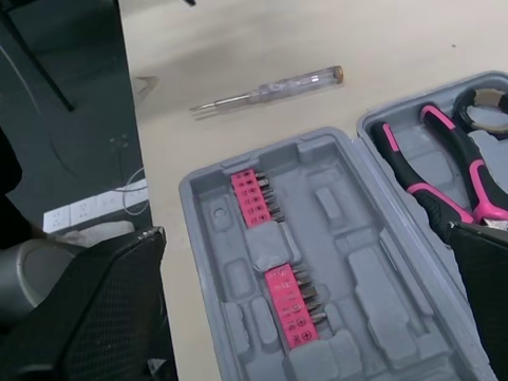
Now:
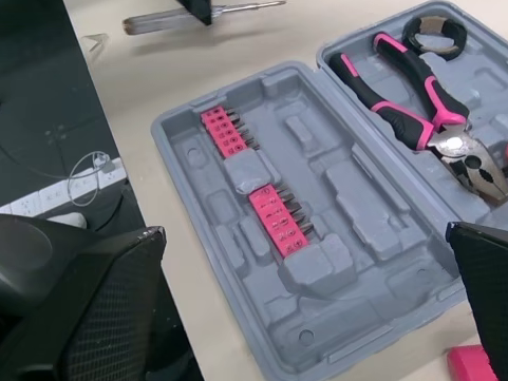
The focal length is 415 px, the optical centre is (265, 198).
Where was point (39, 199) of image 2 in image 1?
[96, 204]
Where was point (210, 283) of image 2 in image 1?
[215, 359]
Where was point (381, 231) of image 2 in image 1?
[398, 336]
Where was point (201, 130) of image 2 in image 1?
[230, 190]
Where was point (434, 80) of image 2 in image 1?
[481, 165]
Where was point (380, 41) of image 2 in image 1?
[427, 114]
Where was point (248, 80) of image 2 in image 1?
[283, 144]
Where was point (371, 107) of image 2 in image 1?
[407, 188]
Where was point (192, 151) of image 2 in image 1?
[219, 211]
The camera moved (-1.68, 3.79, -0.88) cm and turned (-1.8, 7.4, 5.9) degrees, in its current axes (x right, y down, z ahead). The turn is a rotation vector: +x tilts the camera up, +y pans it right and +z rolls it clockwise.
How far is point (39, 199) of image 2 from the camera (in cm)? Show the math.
Same point in image 1: (96, 204)
Lens distortion: small
With the camera's turn undone = (96, 204) rotated by (1.8, -7.4, -5.9) degrees = (31, 212)
Parallax in y = 212 - 199 = 13 px
Pixels from centre = 212 - 198 = 14 px
Depth = (focal length * move down - pixels from centre * move ahead) / parallax = (415 * 3.79 - 14 * (-0.88)) / 13 = (1572.85 - (-12.32)) / 13 = 1585.17 / 13 = 121.9 cm
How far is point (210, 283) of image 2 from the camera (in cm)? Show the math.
Same point in image 1: (215, 359)
Lens distortion: small
With the camera's turn undone = (215, 359) rotated by (1.8, -7.4, -5.9) degrees = (177, 355)
Parallax in y = 355 - 283 = 72 px
Pixels from centre = 355 - 198 = 157 px
Depth = (focal length * move down - pixels from centre * move ahead) / parallax = (415 * 3.79 - 157 * (-0.88)) / 72 = (1572.85 - (-138.16)) / 72 = 1711.01 / 72 = 23.8 cm
